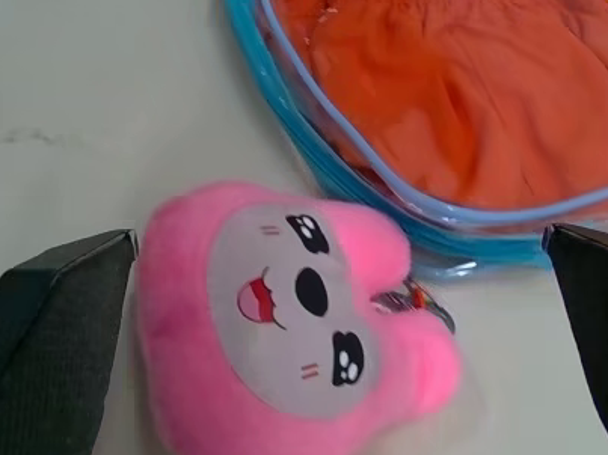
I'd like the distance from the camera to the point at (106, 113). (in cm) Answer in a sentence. In this image, the depth of the point at (106, 113) is roughly 25.7 cm.
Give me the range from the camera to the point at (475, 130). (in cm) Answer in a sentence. The distance from the camera to the point at (475, 130) is 22.5 cm.
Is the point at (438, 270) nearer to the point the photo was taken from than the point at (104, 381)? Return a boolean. False
